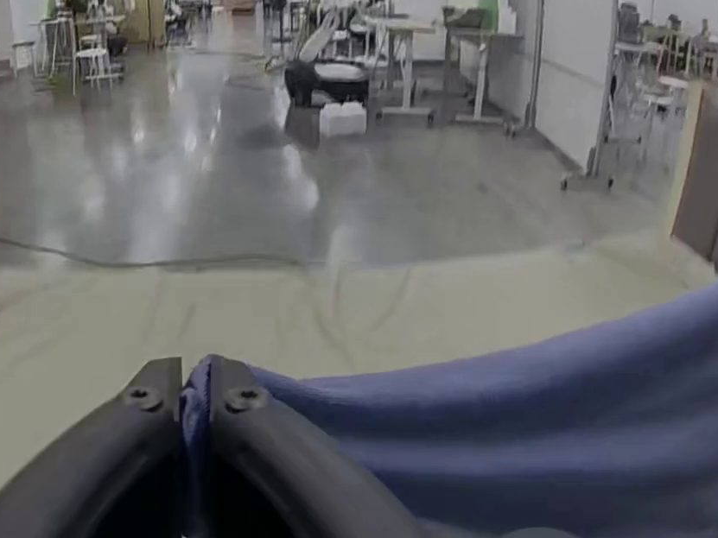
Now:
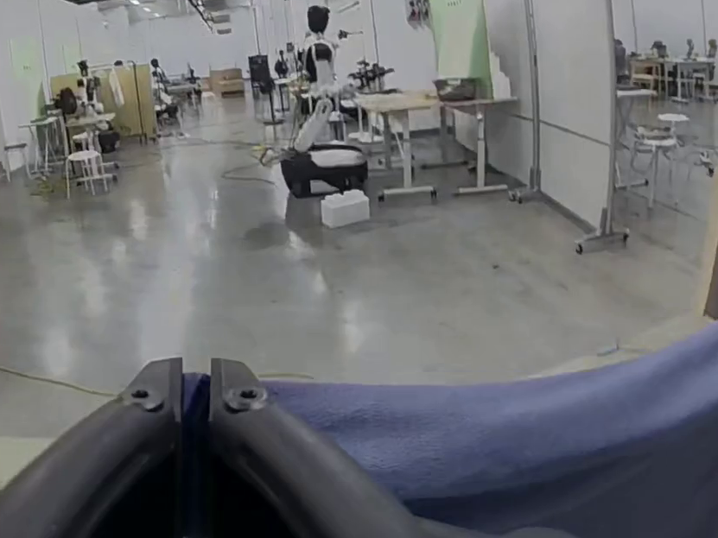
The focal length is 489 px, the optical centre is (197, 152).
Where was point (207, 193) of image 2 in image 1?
[210, 108]
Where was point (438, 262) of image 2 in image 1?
[427, 177]
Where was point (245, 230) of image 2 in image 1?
[244, 130]
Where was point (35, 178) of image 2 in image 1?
[42, 75]
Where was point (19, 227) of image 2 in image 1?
[22, 119]
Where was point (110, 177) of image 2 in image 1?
[115, 77]
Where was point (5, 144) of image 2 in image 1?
[13, 42]
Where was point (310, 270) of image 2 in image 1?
[304, 171]
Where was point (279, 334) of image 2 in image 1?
[268, 222]
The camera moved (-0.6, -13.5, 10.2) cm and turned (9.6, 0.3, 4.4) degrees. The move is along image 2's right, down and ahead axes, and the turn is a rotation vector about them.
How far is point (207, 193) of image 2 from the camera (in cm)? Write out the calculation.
In image 1: (210, 108)
Lens distortion: small
Without the rotation = (210, 108) rotated by (-9.6, -0.3, -4.4) degrees = (207, 189)
Disparity in y = 189 - 193 = -4 px, too small to triangulate
Depth ≈ 451.1 cm
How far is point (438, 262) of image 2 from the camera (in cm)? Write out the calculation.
In image 1: (427, 177)
Lens distortion: too large to triangulate
Depth ≈ 237.6 cm
